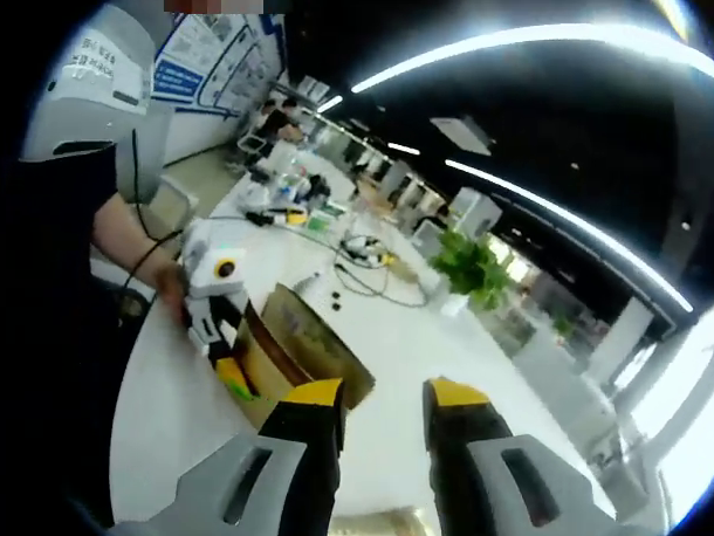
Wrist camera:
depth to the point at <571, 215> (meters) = 2.84
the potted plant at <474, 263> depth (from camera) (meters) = 0.79
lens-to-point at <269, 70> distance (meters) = 3.90
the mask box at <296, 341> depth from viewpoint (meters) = 0.21
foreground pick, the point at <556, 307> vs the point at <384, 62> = point at <384, 62>
